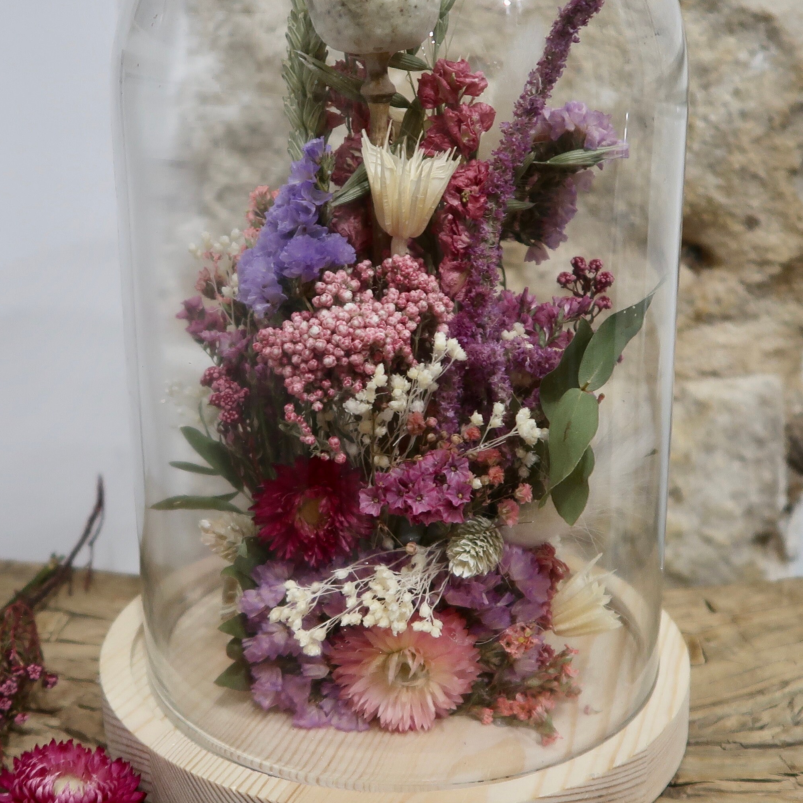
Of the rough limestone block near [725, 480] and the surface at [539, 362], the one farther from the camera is the rough limestone block near [725, 480].
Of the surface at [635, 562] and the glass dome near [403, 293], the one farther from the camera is the surface at [635, 562].
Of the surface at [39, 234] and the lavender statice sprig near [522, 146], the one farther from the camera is the surface at [39, 234].
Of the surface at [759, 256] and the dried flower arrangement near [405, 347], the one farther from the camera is the surface at [759, 256].
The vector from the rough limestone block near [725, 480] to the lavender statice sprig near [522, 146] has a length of 9.1 inches.
